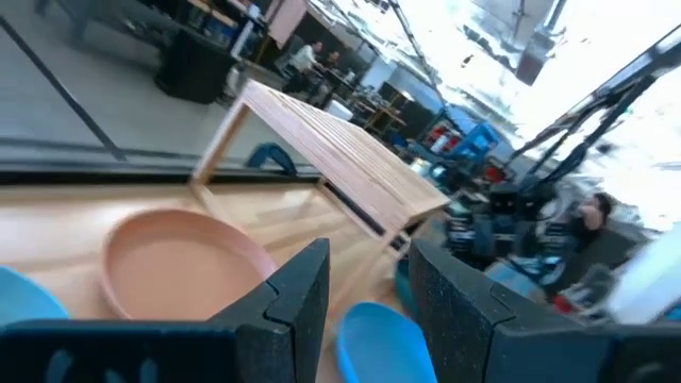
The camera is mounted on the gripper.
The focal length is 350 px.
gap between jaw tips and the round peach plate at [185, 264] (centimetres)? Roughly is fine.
30 cm in a straight line.
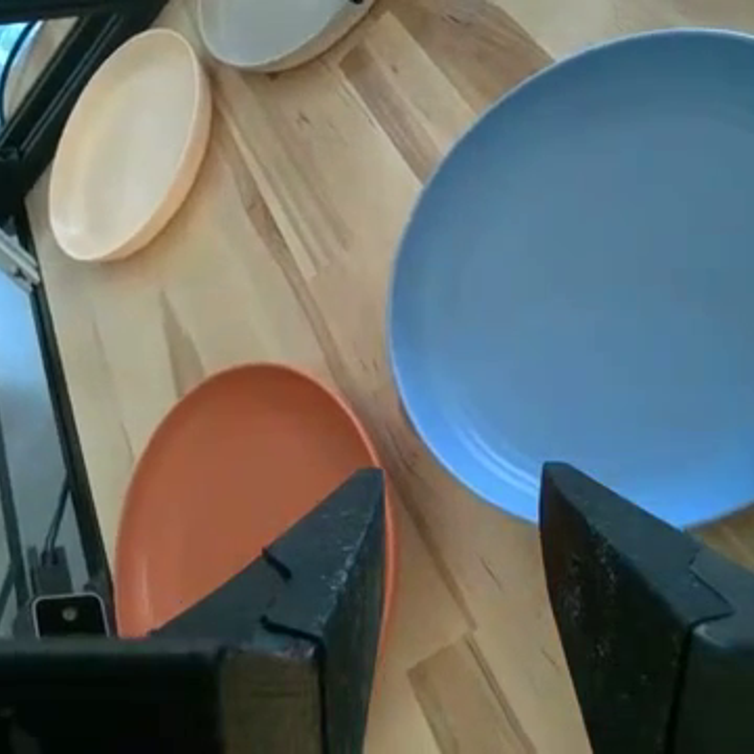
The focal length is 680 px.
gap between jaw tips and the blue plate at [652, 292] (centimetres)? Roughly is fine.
20 cm in a straight line.
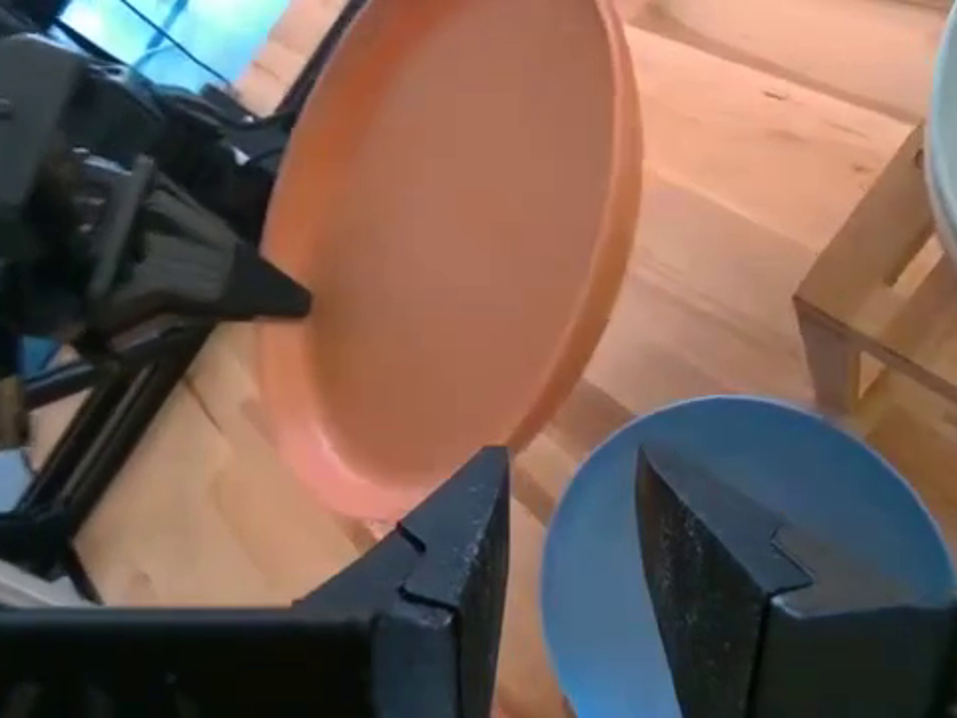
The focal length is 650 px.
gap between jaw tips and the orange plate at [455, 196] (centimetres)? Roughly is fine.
14 cm in a straight line.
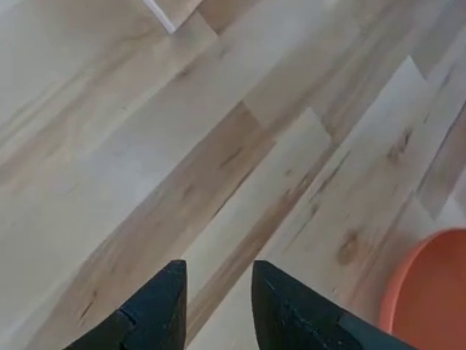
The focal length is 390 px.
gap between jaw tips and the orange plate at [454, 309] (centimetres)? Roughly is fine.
37 cm in a straight line.
